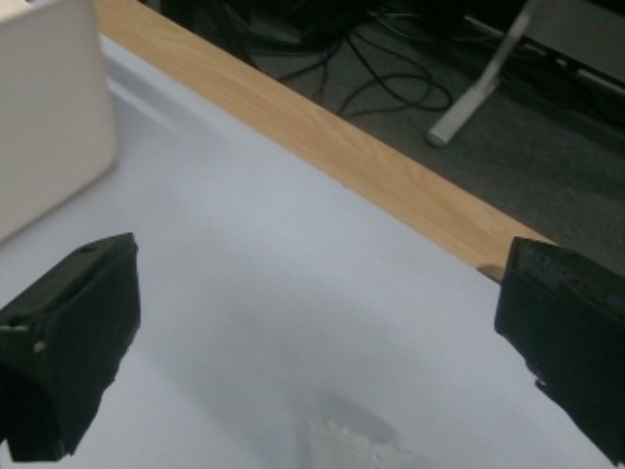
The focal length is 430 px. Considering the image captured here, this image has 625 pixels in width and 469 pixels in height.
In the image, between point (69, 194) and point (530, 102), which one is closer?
point (69, 194)

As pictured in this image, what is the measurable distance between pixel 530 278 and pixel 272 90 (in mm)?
415

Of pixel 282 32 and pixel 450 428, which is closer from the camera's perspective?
pixel 450 428

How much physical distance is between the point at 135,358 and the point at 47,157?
0.139 metres

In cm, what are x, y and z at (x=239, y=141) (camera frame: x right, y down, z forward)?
(-6.6, -8.3, 37.4)

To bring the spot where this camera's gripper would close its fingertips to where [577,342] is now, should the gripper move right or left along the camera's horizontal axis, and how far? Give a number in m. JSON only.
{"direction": "right", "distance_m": 0.045}

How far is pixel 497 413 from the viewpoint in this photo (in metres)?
0.287

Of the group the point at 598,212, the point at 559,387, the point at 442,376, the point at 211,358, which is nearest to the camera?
the point at 559,387

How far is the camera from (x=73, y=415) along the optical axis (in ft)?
0.210

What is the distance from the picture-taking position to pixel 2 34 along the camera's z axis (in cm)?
18.6

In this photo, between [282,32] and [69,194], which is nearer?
[69,194]

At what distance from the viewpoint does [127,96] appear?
378 millimetres

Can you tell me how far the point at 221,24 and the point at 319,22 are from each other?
0.370m

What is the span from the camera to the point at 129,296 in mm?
83

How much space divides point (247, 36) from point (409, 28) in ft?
2.364

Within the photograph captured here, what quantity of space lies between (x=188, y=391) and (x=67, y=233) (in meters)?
0.144

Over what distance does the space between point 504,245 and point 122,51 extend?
413 millimetres

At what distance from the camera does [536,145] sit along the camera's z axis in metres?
1.506

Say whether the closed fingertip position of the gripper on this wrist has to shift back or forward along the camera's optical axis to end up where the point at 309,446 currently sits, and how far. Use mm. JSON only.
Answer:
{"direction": "forward", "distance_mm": 137}

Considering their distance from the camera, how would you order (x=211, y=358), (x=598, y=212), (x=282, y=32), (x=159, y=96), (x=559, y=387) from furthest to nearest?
(x=282, y=32) → (x=598, y=212) → (x=159, y=96) → (x=211, y=358) → (x=559, y=387)

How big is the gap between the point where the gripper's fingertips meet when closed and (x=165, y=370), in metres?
0.183

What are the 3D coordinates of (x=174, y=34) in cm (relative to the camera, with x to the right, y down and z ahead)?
(-16.1, -23.4, 48.1)

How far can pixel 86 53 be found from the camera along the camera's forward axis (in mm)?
235

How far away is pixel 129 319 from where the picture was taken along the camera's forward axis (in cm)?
8.4

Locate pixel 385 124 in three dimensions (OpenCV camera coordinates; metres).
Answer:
(0.238, -0.365, 1.427)

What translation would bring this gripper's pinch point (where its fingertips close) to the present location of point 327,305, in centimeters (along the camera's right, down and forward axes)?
(1.1, 4.4, 19.0)

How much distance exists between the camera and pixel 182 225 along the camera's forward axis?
0.313 meters
